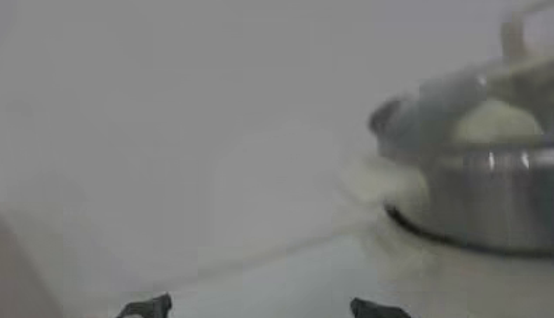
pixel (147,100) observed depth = 631 millimeters
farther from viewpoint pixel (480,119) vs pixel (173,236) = pixel (173,236)
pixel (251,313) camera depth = 562 millimeters
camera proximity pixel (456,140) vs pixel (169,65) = pixel (456,140)
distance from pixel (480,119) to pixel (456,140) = 157 millimeters
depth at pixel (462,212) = 295 millimeters
